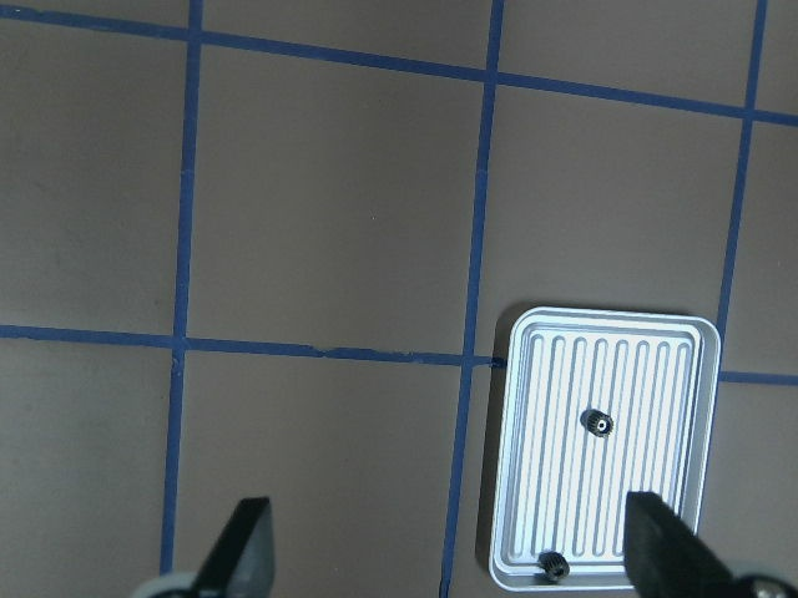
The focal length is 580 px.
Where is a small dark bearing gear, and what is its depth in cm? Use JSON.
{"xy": [600, 424], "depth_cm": 52.1}
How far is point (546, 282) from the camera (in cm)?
50.8
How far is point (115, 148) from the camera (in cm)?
44.8
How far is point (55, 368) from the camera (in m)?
0.458
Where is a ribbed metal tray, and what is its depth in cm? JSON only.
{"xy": [647, 374], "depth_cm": 52.8}
